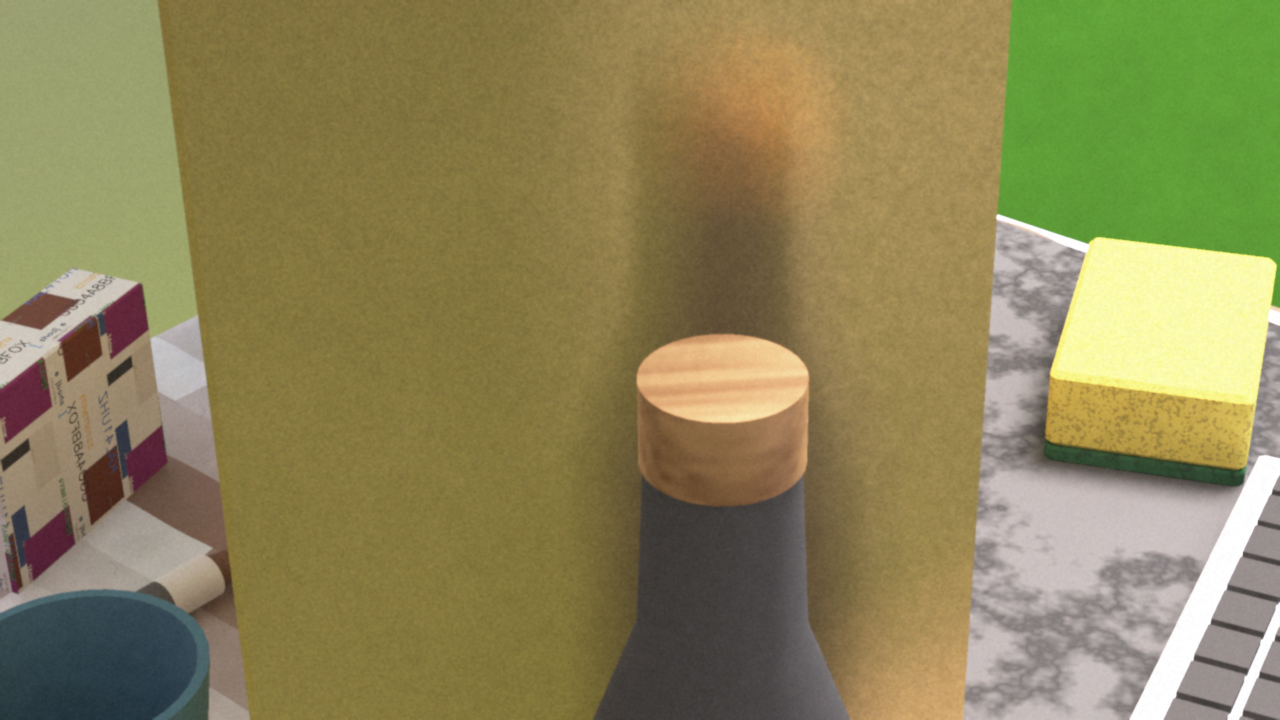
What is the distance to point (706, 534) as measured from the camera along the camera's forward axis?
0.410m

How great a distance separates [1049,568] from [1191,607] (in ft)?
0.183

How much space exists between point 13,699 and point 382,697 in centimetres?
13.8

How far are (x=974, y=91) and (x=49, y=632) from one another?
30.2cm

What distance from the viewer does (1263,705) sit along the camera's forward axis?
66.3 cm

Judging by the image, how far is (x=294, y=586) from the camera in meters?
0.511

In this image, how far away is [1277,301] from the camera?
1.183m

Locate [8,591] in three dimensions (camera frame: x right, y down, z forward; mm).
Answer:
(-202, 74, 752)

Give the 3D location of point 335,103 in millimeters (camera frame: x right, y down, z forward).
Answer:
(-58, -49, 451)

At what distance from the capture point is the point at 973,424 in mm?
480

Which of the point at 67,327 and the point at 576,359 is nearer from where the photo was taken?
the point at 576,359

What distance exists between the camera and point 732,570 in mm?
413

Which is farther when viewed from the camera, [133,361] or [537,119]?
[133,361]

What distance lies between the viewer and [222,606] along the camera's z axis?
0.743 m

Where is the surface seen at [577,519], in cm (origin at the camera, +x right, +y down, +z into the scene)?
(-1.3, 3.4, 49.8)

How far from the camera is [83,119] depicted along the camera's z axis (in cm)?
256.3

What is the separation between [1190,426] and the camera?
2.561 ft

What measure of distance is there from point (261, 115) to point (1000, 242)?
21.04 inches

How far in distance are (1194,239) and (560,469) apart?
30.49 inches

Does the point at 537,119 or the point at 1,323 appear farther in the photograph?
the point at 1,323

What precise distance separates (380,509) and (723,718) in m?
0.107
